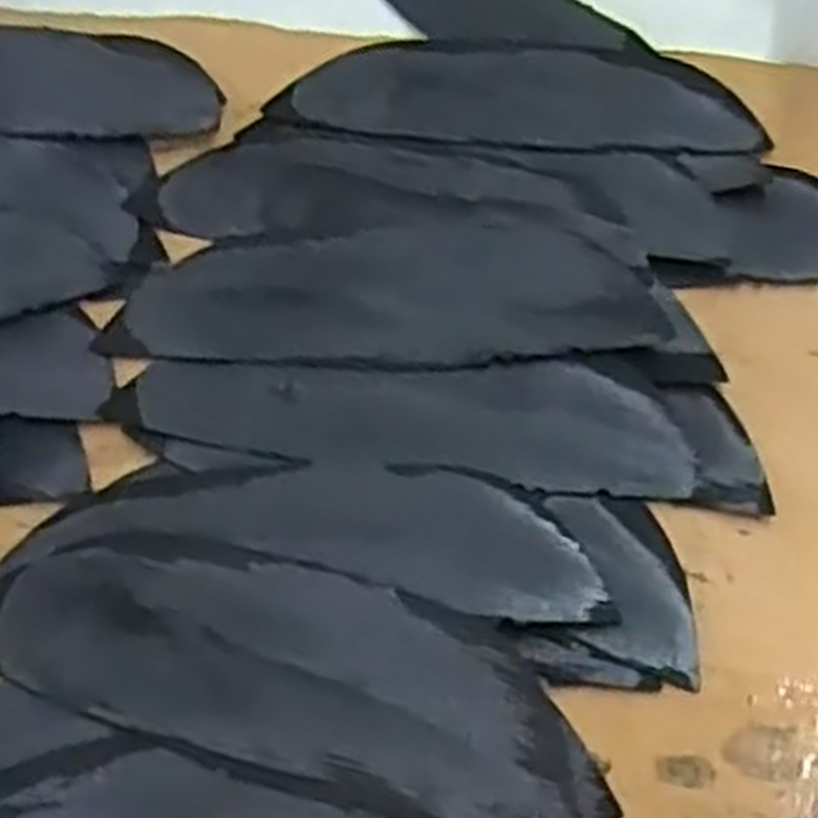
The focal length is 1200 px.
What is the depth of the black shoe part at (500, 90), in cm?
38.4
